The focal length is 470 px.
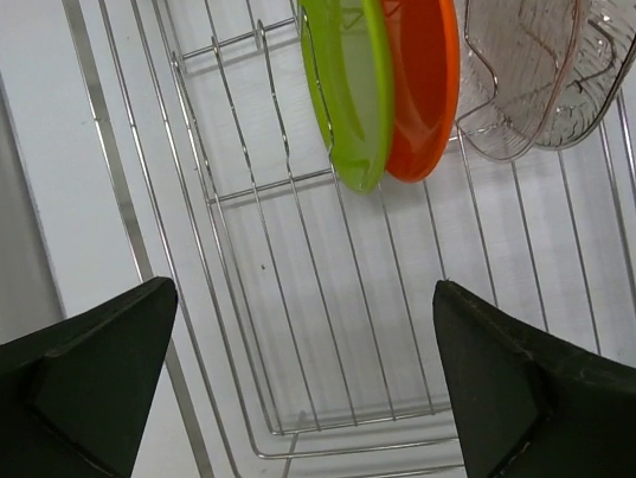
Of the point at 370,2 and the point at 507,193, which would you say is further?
the point at 507,193

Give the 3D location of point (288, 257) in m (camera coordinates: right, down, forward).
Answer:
(-0.024, 0.015, 0.374)

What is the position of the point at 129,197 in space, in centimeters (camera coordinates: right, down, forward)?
(-16.0, -3.5, 39.4)

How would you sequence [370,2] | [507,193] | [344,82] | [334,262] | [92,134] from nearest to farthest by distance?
[370,2]
[344,82]
[507,193]
[334,262]
[92,134]

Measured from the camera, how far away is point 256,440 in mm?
402

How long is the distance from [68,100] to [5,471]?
1.288ft

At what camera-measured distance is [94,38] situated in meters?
0.38

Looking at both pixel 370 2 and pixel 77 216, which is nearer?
pixel 370 2

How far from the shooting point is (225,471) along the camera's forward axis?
16.23 inches

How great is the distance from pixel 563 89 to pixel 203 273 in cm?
29.0

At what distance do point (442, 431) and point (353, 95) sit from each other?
271 millimetres

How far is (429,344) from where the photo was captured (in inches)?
14.22

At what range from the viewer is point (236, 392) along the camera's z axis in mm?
399

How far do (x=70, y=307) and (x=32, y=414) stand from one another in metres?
0.39

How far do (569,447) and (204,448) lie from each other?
405 millimetres

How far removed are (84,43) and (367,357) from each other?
34.8 cm

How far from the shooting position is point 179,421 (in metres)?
0.41

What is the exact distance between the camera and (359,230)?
360mm

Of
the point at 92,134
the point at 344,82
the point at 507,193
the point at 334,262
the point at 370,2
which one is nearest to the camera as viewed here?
the point at 370,2

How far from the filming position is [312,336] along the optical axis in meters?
0.38

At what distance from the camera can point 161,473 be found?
427mm

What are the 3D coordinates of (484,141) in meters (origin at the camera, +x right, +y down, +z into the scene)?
(0.116, -0.067, 0.321)

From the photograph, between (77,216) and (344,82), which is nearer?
(344,82)
